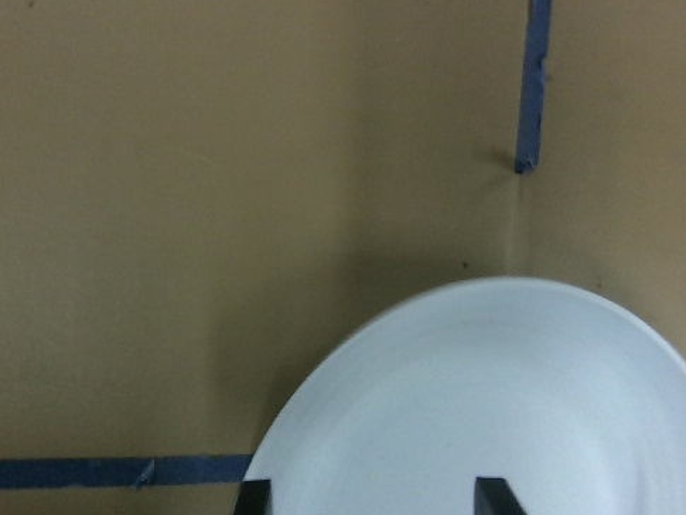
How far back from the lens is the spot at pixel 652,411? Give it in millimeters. 261 millimeters
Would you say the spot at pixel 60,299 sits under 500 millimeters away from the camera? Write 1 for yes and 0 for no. 1
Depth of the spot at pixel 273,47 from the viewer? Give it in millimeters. 231 millimeters
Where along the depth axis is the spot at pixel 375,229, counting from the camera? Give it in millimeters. 243 millimeters
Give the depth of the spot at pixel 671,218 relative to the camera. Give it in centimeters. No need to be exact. 28 centimeters
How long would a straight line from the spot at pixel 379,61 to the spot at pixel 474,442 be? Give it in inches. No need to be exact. 6 inches
